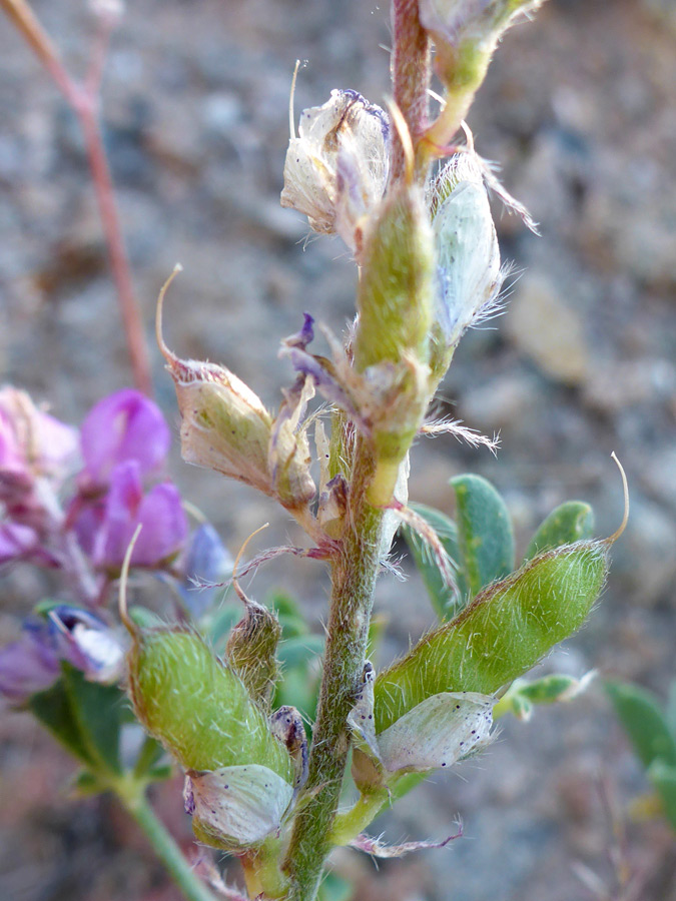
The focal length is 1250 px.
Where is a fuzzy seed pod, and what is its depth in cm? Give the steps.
Position in the image: (396, 329)
Endpoints: (384, 504), (405, 185)
Apparent span = √((405 - 384)² + (504 - 185)²) = 320 px
Physical span ≈ 1.4 cm
Distance from the camera = focal length × physical span / apparent span = 1250 × 1.4 / 320 = 5.5 cm
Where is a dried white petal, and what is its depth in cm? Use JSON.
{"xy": [338, 164], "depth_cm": 5.6}
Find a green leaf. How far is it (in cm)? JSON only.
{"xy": [482, 532], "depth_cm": 7.9}
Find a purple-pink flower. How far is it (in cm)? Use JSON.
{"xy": [135, 515], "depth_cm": 8.2}
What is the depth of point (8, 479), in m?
0.08
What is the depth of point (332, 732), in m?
0.06
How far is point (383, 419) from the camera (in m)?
0.05
